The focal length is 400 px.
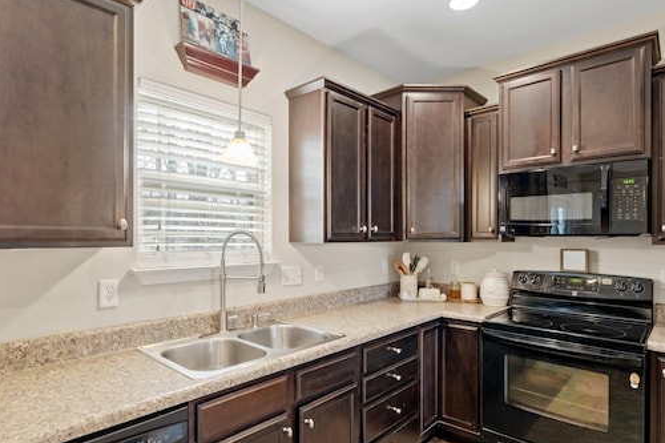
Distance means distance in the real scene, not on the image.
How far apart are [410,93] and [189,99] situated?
64.3 inches

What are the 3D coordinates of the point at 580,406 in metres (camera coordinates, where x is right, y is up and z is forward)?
(1.32, -0.99, 2.17)

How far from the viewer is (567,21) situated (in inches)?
107

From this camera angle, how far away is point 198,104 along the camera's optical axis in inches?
83.4

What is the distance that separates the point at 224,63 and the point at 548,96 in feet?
6.43

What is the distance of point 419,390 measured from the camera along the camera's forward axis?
2552mm

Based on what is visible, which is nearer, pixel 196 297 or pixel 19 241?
pixel 19 241

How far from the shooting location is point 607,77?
2386mm

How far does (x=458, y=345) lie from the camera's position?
8.76 feet

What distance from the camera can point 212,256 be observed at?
7.09 ft

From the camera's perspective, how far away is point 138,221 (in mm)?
1878

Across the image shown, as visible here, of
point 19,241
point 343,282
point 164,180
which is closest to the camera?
point 19,241

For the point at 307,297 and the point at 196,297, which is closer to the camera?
the point at 196,297

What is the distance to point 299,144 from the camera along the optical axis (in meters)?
2.56

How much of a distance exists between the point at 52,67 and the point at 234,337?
1388 mm

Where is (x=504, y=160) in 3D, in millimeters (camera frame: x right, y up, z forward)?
(1134, 400, 2737)

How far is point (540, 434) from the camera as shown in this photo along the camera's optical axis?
2.25 meters

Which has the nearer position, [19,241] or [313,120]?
[19,241]

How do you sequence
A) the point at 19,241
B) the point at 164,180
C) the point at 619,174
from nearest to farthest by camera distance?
the point at 19,241, the point at 164,180, the point at 619,174

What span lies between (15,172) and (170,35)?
1.14 meters

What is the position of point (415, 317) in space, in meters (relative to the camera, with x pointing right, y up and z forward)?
(0.52, -0.60, 2.52)

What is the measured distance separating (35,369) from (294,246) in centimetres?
150

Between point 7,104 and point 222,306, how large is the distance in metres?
1.24
